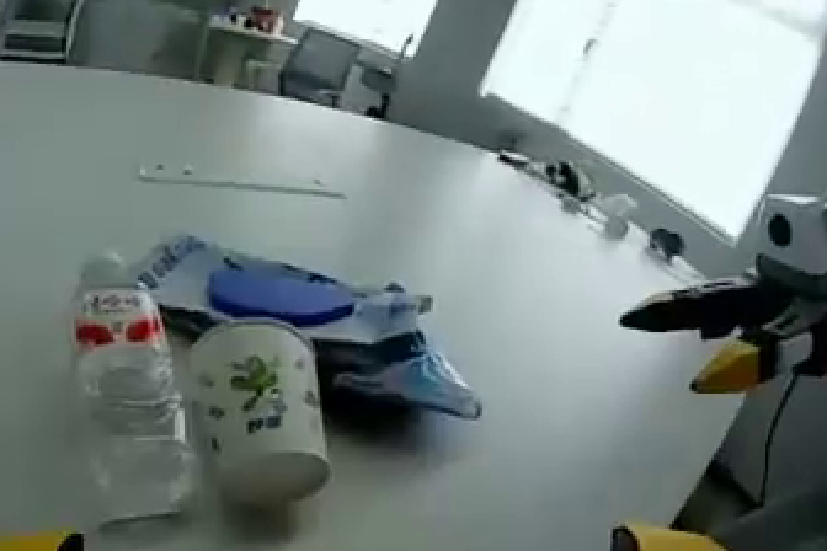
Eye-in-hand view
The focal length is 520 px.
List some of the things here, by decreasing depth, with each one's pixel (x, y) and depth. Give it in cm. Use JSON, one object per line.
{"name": "office chair", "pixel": [318, 65], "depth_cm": 305.4}
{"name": "white plastic strip", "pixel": [188, 175], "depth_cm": 58.0}
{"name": "blue wet wipes pack", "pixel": [370, 343], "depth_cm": 30.7}
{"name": "white paper cup", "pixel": [254, 382], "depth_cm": 24.7}
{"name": "clear plastic bottle", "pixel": [141, 458], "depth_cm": 21.3}

